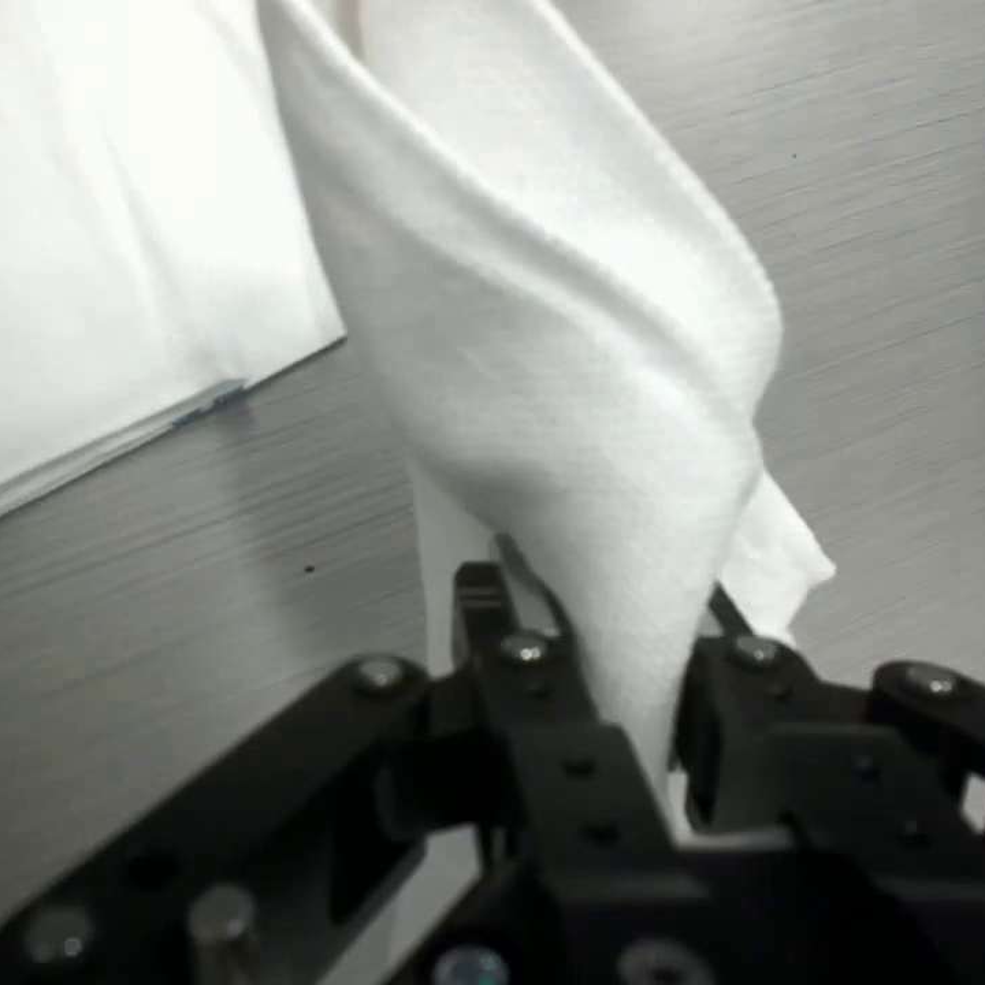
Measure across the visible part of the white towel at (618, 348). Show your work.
Physical size ≈ 5.9 cm
Endpoints: (391, 414), (775, 303)
Size in the image = sqrt((775 - 391)^2 + (414 - 303)^2) = 400 px
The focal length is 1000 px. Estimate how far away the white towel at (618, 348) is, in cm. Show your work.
Distance from the camera = focal length * physical size / size in the image = 1000 * 5.9 / 400 = 14.8 cm
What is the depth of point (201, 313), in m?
0.29
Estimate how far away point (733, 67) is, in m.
0.34
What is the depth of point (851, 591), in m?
0.37
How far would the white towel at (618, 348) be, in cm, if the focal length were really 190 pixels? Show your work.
Distance from the camera = focal length * physical size / size in the image = 190 * 5.9 / 400 = 2.8 cm
